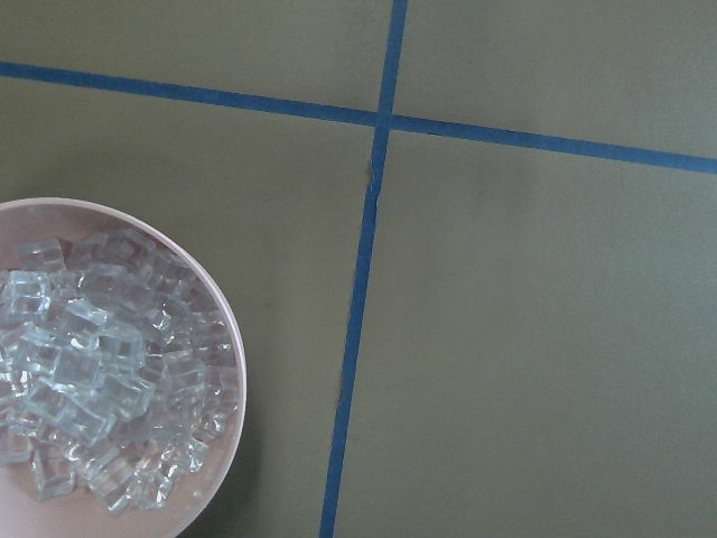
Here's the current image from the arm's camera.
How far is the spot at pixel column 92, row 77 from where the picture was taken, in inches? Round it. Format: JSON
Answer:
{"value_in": 14}
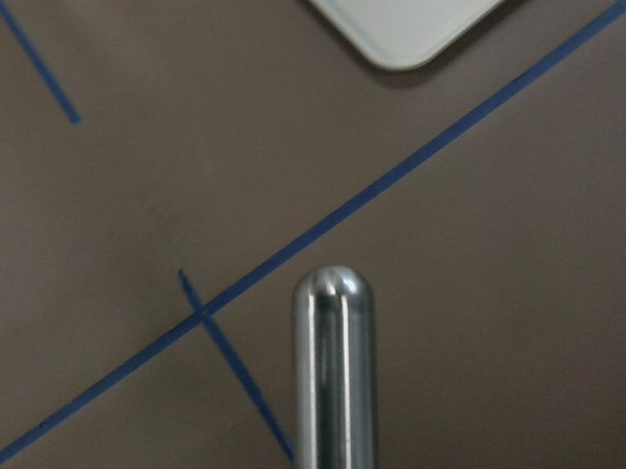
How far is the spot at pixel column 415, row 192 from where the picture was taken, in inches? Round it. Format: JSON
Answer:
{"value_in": 14}
